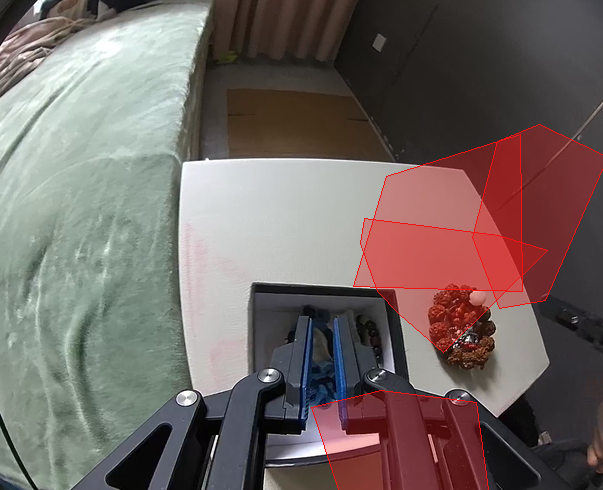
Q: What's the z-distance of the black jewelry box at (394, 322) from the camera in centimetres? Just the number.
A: 17.6
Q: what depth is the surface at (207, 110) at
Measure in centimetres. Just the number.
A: 101.3
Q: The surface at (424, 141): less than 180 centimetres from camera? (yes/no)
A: yes
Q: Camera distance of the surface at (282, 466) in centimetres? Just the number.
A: 11.0
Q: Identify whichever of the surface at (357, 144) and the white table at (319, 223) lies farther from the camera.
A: surface at (357, 144)
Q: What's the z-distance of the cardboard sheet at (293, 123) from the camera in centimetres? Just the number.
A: 107.4
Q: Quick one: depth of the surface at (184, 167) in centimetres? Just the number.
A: 27.0
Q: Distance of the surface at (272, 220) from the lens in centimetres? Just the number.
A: 26.2
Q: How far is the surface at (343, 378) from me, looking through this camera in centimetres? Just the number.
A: 7.7
